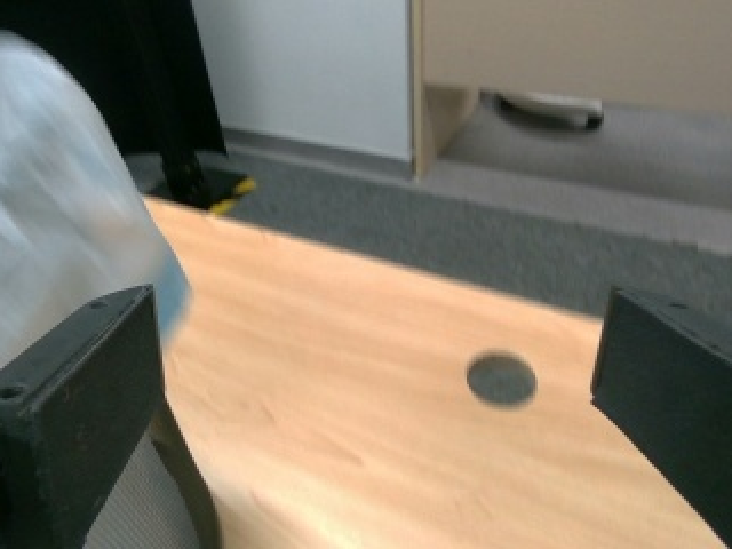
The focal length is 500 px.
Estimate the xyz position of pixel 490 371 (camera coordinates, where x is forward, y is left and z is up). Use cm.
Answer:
(38.0, -9.3, -7.3)

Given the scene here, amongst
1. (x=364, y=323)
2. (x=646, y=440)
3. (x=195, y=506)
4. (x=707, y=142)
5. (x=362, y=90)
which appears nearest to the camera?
(x=646, y=440)

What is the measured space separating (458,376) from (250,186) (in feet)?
4.993

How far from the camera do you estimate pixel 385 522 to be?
304 millimetres

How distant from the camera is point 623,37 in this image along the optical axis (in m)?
1.180

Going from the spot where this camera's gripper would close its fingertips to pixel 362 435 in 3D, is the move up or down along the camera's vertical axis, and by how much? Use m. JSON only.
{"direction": "down", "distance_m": 0.106}

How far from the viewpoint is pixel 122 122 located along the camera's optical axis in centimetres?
164.7

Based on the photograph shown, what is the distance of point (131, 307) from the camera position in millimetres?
82

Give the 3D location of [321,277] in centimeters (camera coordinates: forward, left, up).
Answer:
(47.1, 4.3, -0.3)

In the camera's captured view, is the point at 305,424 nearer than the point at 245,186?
Yes

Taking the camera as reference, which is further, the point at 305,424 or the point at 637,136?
the point at 637,136

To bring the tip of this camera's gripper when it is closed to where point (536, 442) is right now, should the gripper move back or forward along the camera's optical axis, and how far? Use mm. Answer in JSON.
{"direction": "forward", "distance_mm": 224}

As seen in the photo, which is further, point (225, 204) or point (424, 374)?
point (225, 204)

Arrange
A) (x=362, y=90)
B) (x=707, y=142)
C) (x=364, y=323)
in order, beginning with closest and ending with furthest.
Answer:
(x=364, y=323)
(x=362, y=90)
(x=707, y=142)

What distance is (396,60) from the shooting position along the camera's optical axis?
1.473 metres

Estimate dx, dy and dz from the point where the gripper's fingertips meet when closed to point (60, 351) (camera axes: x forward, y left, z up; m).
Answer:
(-0.046, 0.045, -0.004)

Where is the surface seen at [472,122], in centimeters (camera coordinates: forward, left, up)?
(197.7, -41.4, 59.7)

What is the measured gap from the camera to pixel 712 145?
1712mm

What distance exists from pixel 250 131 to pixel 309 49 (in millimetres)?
494

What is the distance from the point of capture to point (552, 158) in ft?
5.681

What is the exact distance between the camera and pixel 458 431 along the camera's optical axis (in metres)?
0.346

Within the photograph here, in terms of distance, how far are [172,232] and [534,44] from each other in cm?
110.8

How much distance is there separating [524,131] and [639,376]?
1.958 meters

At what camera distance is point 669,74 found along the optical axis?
1187 millimetres

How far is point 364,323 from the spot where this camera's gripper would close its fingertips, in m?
0.314

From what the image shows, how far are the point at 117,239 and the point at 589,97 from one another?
1404mm

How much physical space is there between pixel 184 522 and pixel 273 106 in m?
1.744
